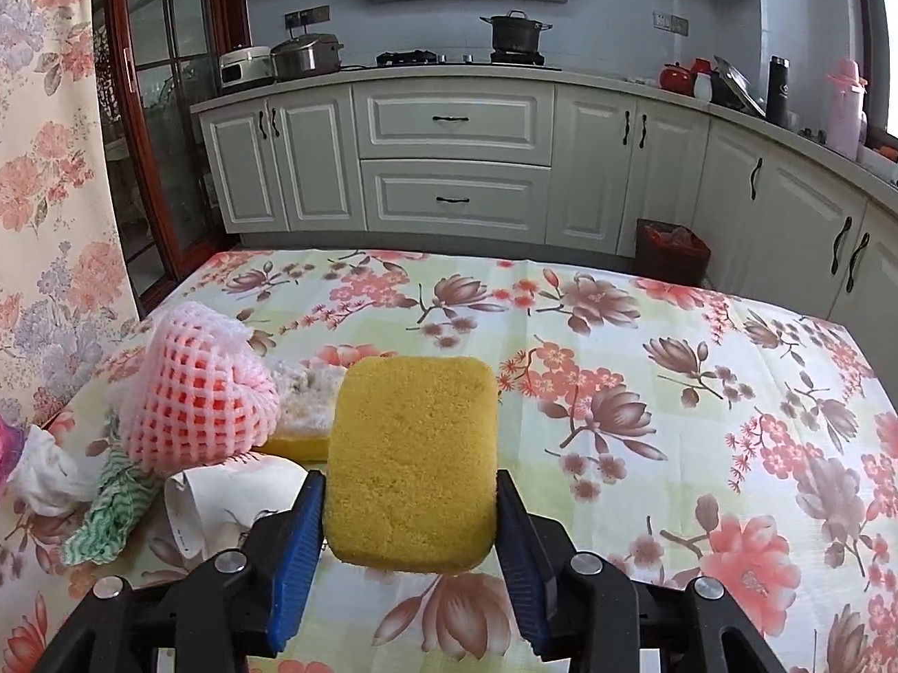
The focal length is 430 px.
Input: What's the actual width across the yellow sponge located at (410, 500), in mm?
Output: 46
